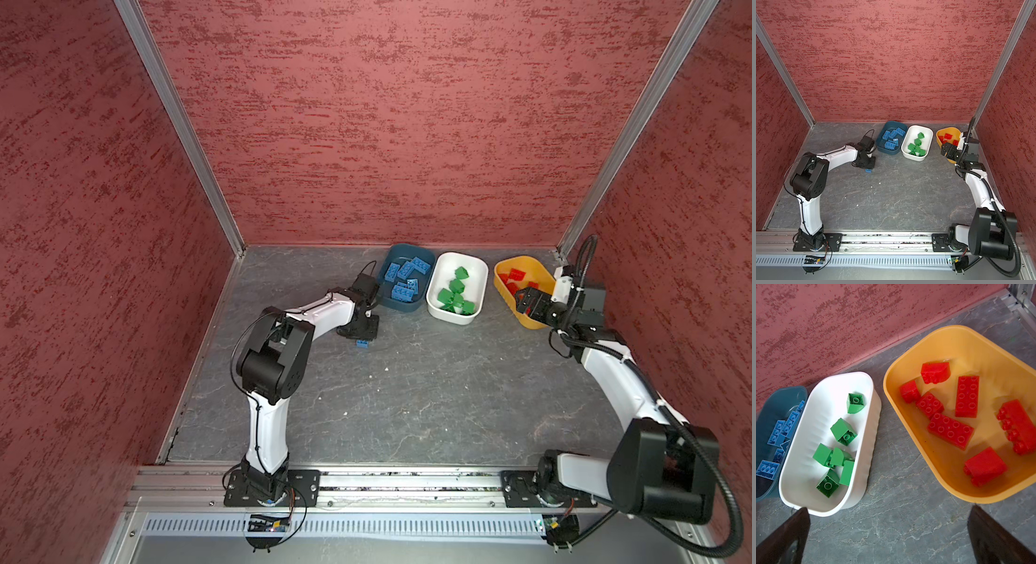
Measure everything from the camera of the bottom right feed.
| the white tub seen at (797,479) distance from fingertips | 29.0 centimeters |
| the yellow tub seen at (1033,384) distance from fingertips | 23.2 centimeters |
